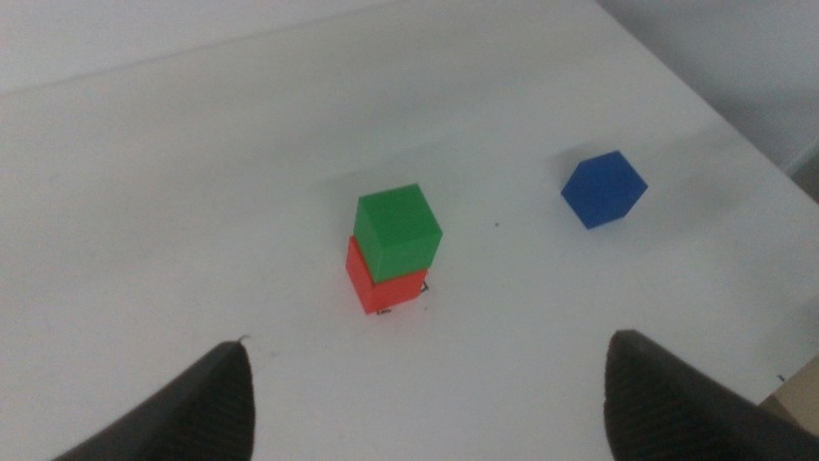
The blue cube near column 604, row 190 width? (Unit: m)
Answer: Approx. 0.066m.
The green cube near column 397, row 231 width? (Unit: m)
Answer: Approx. 0.061m.
How far is the red cube near column 397, row 290 located from the green cube near column 397, row 231? (Unit: m)
Answer: Approx. 0.075m.
